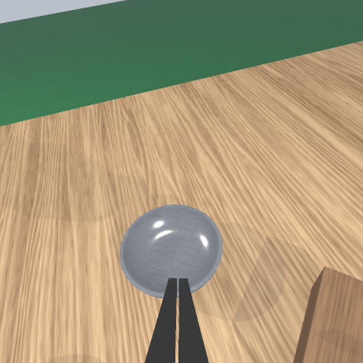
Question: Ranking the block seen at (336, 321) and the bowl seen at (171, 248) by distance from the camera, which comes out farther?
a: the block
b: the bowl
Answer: b

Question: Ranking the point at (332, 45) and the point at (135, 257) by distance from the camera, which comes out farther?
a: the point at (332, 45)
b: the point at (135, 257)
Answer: a

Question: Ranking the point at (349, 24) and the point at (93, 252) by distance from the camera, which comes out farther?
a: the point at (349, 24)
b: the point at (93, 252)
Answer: a

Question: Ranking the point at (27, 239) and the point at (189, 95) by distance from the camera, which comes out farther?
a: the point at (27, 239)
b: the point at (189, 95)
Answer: b

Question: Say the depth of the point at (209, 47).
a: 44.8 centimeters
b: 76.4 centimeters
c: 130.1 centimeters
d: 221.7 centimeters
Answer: d

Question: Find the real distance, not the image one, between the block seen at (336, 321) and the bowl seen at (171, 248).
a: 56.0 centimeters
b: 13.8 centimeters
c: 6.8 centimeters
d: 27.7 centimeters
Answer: b

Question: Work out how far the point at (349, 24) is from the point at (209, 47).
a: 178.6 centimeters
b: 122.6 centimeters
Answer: b

